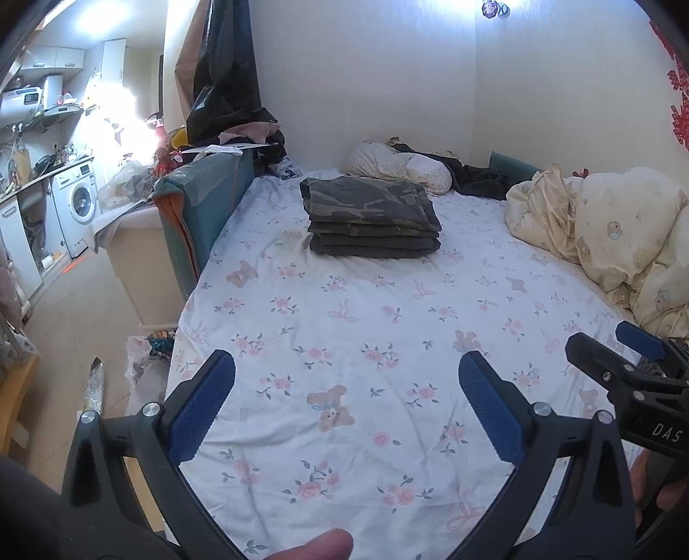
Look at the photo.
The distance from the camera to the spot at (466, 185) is 117.5 cm.
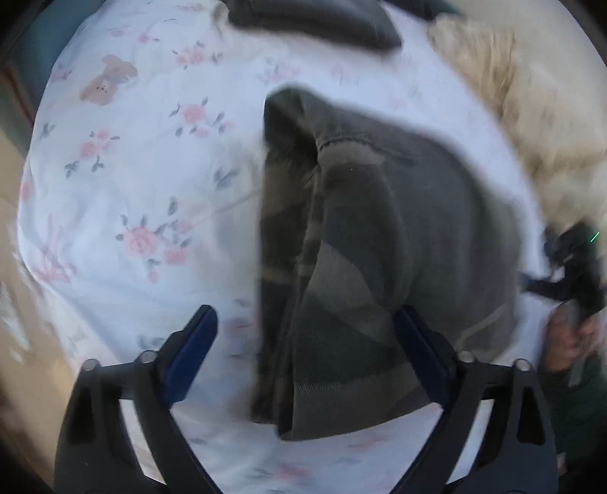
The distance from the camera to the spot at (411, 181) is 12.0 cm.
